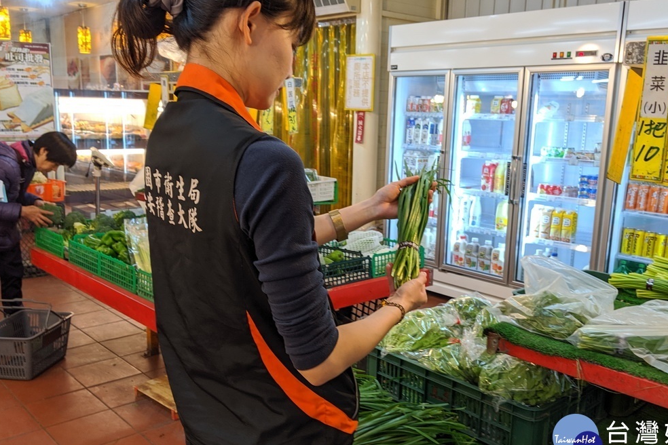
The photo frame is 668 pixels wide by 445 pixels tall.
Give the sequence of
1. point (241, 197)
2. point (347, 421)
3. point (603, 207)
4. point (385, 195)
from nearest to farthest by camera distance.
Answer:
point (241, 197)
point (347, 421)
point (385, 195)
point (603, 207)

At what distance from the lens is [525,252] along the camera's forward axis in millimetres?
5357

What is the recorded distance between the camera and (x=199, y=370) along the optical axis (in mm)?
1223

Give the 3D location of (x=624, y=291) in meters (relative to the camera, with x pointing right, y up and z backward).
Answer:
(1.33, -0.32, -2.69)

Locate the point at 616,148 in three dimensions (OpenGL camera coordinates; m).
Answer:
(1.33, 0.35, -2.73)

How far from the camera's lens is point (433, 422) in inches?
93.6

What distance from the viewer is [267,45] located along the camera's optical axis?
1.13m

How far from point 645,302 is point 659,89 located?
91cm

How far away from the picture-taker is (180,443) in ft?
10.7

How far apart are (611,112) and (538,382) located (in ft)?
8.50

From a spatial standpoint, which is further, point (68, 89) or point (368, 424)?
point (68, 89)

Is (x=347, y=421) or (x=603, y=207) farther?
(x=603, y=207)

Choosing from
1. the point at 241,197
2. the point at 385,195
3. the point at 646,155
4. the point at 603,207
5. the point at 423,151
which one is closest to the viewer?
the point at 241,197

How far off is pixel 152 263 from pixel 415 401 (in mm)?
1858

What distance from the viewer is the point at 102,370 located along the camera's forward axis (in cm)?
413

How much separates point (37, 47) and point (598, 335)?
621 centimetres

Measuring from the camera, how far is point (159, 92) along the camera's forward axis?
15.6 ft

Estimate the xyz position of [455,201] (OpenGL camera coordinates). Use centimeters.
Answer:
(119, 21, -578)

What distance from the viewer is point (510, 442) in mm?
2511

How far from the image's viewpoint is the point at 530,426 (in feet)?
7.94

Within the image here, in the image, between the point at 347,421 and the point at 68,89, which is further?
the point at 68,89

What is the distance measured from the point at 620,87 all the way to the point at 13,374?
15.1 ft

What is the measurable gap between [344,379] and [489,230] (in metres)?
4.44
